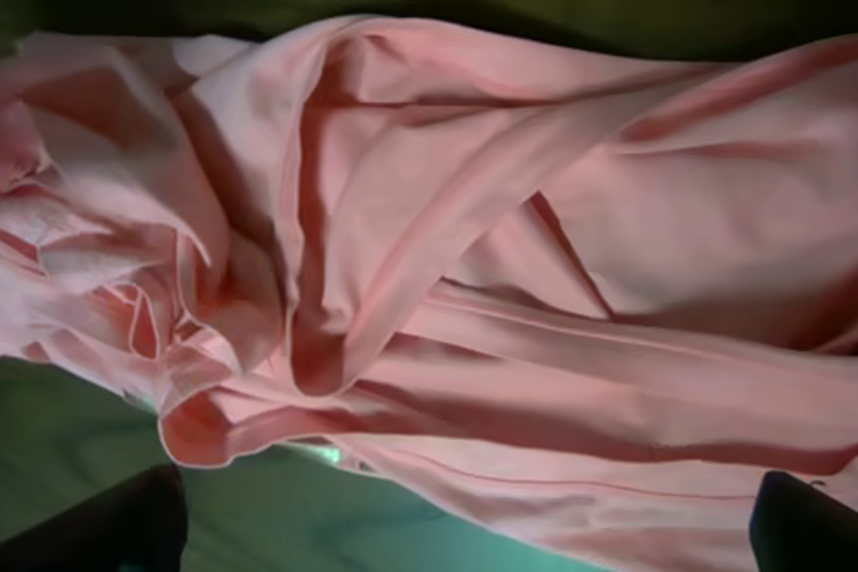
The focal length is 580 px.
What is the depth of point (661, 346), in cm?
18.3
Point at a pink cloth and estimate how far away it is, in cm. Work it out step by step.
Pixel: (496, 260)
Endpoints: (471, 520), (478, 33)
Size in pixels = sqrt((478 - 471)^2 + (520 - 33)^2) = 487 px
True size: about 18.2 cm
Depth = focal length * true size / size in pixels = 580 * 18.2 / 487 = 21.7 cm
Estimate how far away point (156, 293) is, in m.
0.219
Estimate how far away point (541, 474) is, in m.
0.203
